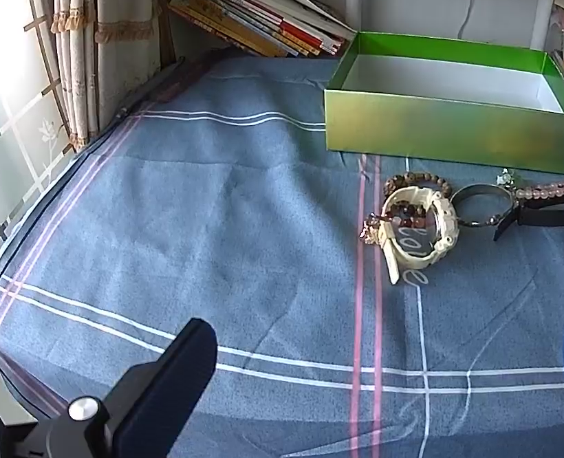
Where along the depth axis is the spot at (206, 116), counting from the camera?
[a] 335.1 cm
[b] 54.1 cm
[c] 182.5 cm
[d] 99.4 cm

[b] 54.1 cm

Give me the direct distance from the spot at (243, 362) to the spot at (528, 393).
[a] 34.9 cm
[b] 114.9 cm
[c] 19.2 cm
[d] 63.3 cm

[c] 19.2 cm

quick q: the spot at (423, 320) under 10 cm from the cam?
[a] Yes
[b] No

[b] No

